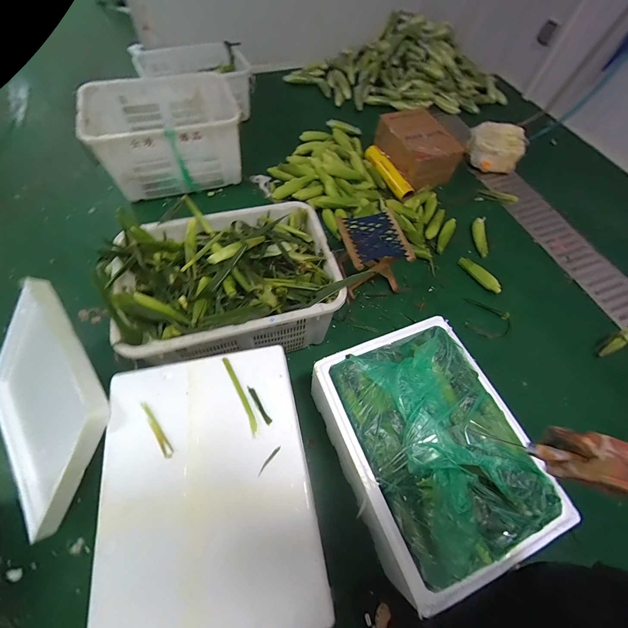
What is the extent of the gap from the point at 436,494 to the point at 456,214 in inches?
60.62

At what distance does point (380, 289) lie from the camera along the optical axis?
1390 mm

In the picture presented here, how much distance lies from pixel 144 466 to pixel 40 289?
65.6 cm

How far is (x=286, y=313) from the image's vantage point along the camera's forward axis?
871 millimetres

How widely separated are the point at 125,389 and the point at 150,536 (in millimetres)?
329

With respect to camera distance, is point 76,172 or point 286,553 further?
point 76,172

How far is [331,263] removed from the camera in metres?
1.00

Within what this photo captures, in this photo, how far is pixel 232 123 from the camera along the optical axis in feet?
4.61

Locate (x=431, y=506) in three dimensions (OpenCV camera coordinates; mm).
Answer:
(268, 440, 700)

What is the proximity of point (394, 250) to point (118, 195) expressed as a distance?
1375 millimetres

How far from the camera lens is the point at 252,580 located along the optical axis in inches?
23.94

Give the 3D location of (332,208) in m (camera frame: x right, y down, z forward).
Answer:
(0.097, -0.543, 1.575)

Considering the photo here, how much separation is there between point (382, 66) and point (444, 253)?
5.722 ft

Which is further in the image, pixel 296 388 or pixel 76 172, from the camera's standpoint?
pixel 76 172

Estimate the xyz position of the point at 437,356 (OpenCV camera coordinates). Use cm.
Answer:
(34.8, 12.1, 86.4)

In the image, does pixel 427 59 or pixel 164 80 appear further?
pixel 427 59

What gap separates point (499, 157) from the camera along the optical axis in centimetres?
179.8

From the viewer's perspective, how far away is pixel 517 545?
680 millimetres

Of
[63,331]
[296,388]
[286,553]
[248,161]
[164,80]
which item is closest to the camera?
[286,553]

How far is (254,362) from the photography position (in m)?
0.81

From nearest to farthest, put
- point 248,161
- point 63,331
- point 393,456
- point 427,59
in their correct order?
1. point 393,456
2. point 63,331
3. point 248,161
4. point 427,59

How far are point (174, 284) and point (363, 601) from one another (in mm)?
1032

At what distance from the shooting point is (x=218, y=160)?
1.54 m
